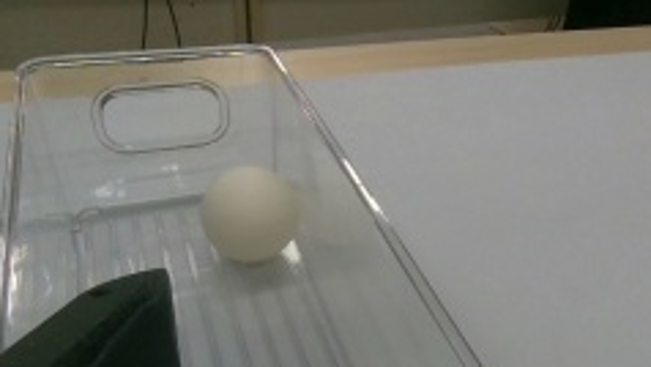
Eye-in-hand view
The span of the white ball at [253, 198] from edge to edge is 3.9 centimetres.
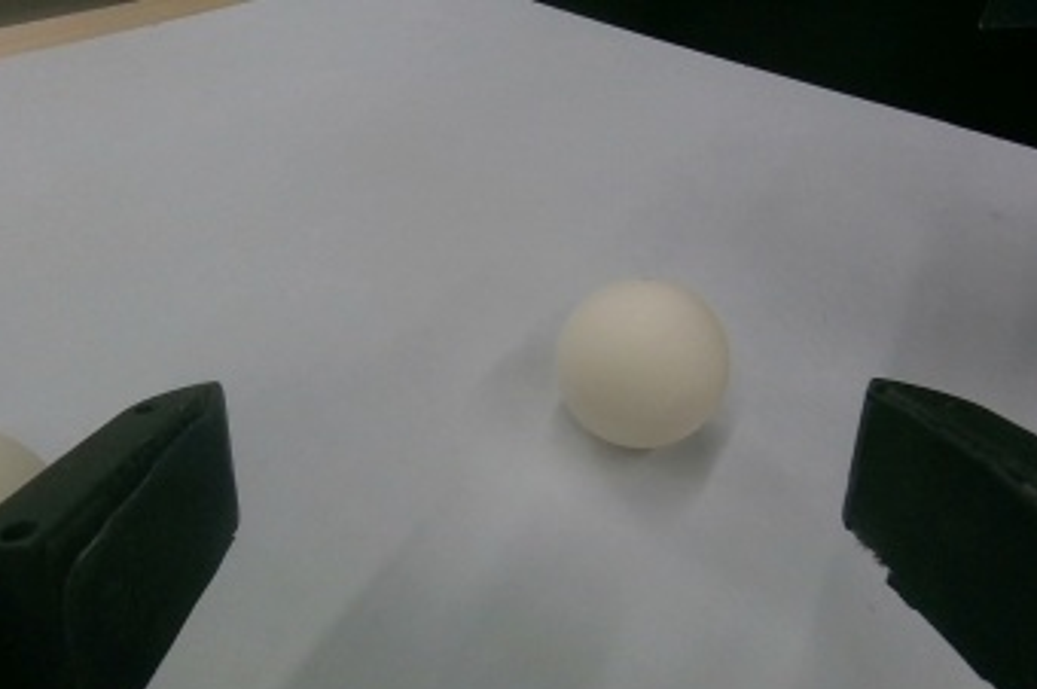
The span of the ping-pong ball at [642, 342] from edge to edge is 3.7 centimetres.
